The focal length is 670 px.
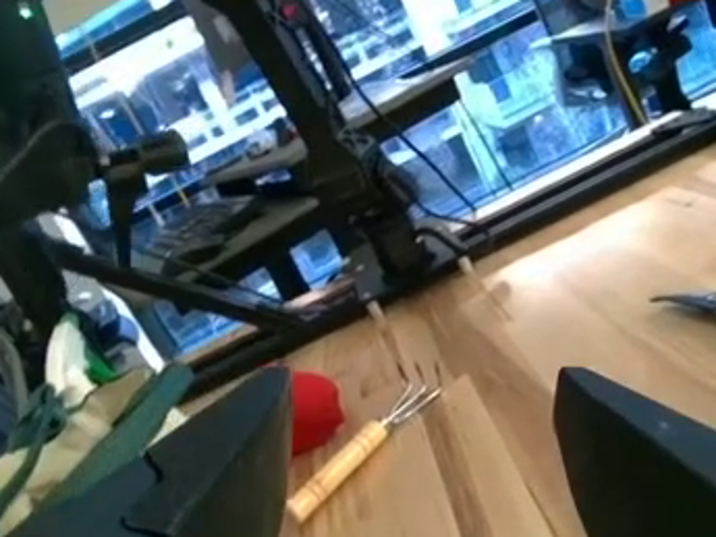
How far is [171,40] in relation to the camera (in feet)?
11.24

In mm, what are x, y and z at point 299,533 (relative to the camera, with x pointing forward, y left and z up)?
(433, 38, -173)

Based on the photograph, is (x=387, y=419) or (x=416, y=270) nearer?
(x=387, y=419)

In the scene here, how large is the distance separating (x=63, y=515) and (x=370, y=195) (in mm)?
641

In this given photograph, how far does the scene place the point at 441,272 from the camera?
2.372 ft

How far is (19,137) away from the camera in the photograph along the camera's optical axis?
43.6cm

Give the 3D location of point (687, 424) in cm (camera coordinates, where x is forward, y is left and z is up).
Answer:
(8.1, -4.1, -1.9)

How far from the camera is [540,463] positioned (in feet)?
1.27

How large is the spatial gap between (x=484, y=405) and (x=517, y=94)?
10.583 ft

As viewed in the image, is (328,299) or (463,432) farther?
(328,299)

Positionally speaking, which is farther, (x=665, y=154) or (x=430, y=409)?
(x=665, y=154)

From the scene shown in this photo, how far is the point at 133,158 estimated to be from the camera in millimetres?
480

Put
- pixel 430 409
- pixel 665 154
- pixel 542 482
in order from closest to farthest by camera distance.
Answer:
pixel 542 482
pixel 430 409
pixel 665 154

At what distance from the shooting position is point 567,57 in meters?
3.04

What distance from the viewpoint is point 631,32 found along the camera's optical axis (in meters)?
2.38

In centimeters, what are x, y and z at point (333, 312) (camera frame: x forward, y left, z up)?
(73.5, 2.7, -4.8)

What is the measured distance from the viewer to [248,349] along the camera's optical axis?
0.76 meters

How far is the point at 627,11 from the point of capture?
7.753ft

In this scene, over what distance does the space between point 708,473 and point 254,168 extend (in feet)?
4.28

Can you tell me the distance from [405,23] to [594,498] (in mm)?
3623

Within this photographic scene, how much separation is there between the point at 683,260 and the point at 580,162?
0.32m

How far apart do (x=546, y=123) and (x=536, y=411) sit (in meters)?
3.25

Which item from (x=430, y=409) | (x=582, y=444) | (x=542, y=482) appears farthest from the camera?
(x=430, y=409)
